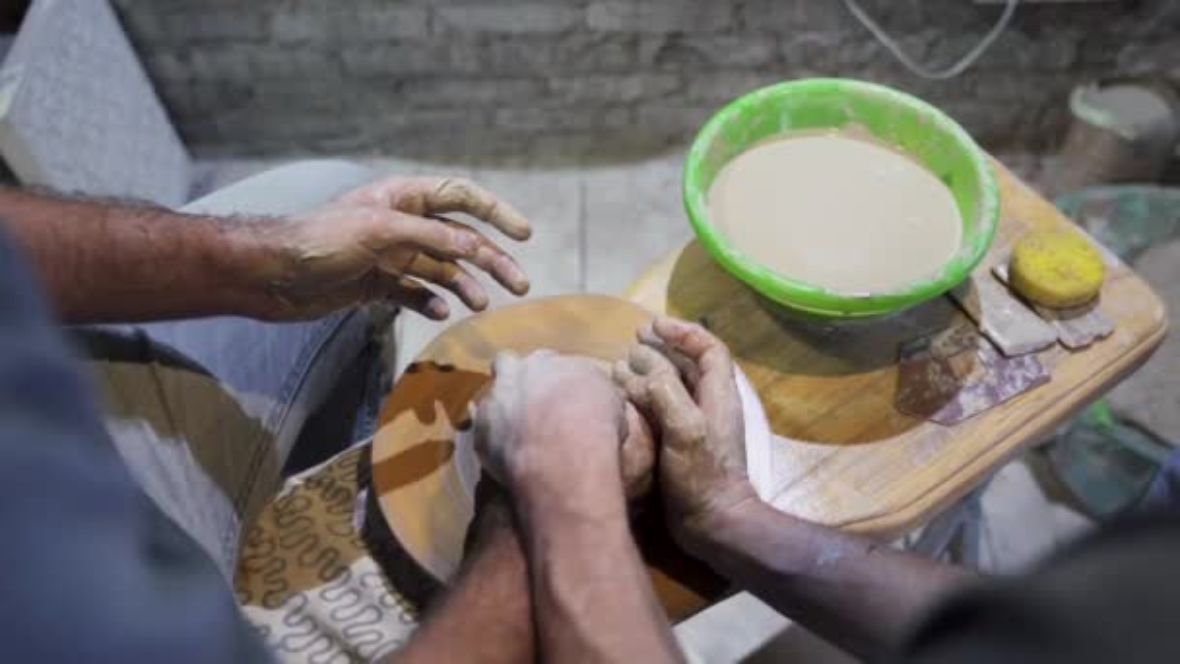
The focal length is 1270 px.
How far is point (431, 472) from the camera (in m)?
0.981
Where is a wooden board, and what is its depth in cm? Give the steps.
Pixel: (864, 385)
Edges: (635, 299), (1159, 342)
Span in pixels = √((1159 − 635)² + (342 − 299)²) = 526 px
Real span ≈ 42.9 cm
Depth = focal length × real span ÷ span in pixels = 1270 × 42.9 ÷ 526 = 103.6 cm
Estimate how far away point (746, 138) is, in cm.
111.0
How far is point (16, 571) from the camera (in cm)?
59.7
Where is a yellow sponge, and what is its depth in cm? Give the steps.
Pixel: (1056, 268)
Edges: (1012, 261), (1105, 276)
Span in pixels = √((1105 − 1012)² + (276 − 261)²) = 94 px
Real span ≈ 7.9 cm
Depth = focal length × real span ÷ span in pixels = 1270 × 7.9 ÷ 94 = 106.7 cm
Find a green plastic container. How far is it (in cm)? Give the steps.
Pixel: (839, 113)
Edges: (688, 160), (998, 202)
Span in pixels = √((998 − 688)² + (202 − 160)²) = 313 px
Real span ≈ 26.9 cm
Depth = focal length × real span ÷ span in pixels = 1270 × 26.9 ÷ 313 = 109.1 cm
